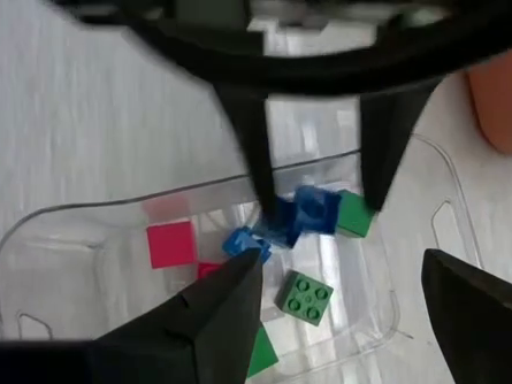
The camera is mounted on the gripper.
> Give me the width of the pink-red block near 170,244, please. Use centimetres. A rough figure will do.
3
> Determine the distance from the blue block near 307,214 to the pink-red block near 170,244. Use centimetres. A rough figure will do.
10
